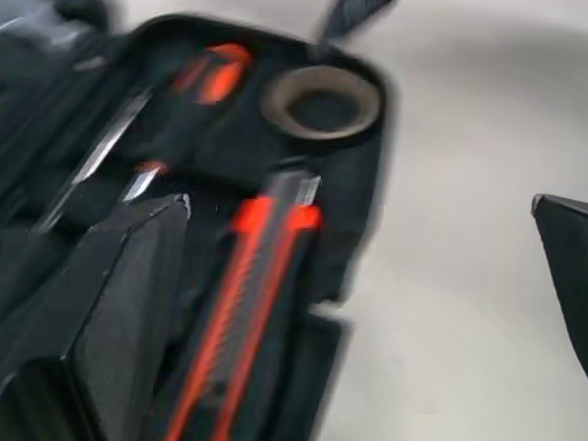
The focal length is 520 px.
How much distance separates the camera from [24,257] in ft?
0.610

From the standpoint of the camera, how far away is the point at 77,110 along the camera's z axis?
231mm

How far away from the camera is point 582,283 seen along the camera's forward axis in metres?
0.084

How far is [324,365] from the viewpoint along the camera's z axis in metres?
0.171

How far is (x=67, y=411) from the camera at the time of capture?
65 mm

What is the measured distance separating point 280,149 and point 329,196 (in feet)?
0.108

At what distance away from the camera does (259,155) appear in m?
0.226

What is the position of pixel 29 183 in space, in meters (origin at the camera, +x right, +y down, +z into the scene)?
(-0.104, -0.015, 0.208)

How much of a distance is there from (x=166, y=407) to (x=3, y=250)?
0.081 m

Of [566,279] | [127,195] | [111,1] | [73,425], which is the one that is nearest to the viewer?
[73,425]

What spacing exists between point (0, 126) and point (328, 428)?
0.179 m

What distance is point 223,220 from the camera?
0.683 ft

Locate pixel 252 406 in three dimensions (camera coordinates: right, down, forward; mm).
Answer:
(-13, 58, 166)

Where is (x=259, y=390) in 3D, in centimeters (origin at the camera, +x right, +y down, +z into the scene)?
(-1.1, 5.4, 16.9)

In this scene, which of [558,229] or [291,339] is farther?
[291,339]

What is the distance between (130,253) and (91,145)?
0.167 meters

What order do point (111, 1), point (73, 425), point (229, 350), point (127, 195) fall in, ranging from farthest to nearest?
point (111, 1) > point (127, 195) > point (229, 350) > point (73, 425)

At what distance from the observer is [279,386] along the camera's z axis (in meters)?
0.171

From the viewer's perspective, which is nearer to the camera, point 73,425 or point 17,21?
point 73,425

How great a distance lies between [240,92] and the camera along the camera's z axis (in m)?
0.246

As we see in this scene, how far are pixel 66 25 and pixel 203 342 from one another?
0.190 m

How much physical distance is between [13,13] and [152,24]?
76 mm

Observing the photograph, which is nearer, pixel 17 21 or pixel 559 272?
pixel 559 272
